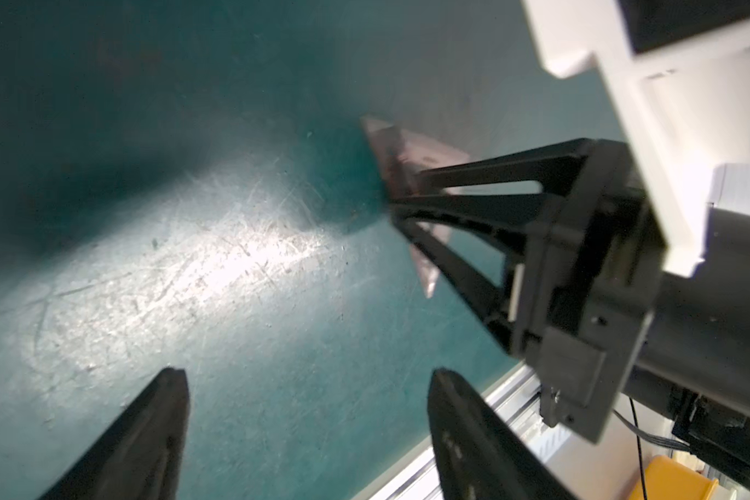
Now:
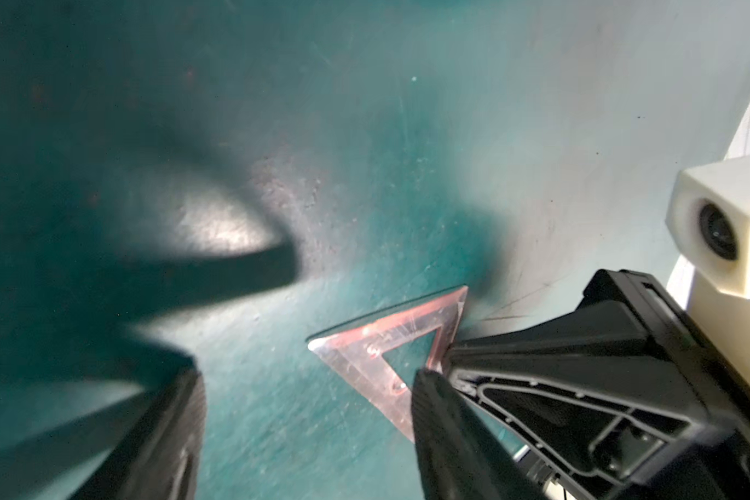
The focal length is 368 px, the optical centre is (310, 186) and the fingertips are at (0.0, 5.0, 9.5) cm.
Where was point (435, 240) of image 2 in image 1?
[306, 109]
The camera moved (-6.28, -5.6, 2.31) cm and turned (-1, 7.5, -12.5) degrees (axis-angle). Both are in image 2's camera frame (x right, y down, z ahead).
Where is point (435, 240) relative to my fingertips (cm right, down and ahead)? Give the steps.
In image 1: (306, 109)
Lens distortion: small
Without the rotation = (306, 109) rotated by (1, -7.5, 12.5) degrees = (276, 97)
Disparity in x = 276 - 435 = -159 px
Pixels from centre = 276 - 310 = -34 px
Depth = (focal length · move right - pixels from centre · move ahead) / disparity = (368 · (-6.28) - (-34) · 2.31) / (-159) = (-2311.04 - (-78.54)) / (-159) = -2232.5 / (-159) = 14.0 cm
Right of the camera ≈ 4.7 cm
Down from the camera ≈ 1.9 cm
Offset = (right, down, depth) - fingertips = (4.7, 1.9, 14.0) - (0.0, 5.0, 9.5) = (4.7, -3.1, 4.5) cm
If I closed now, would that point be between the fingertips? no
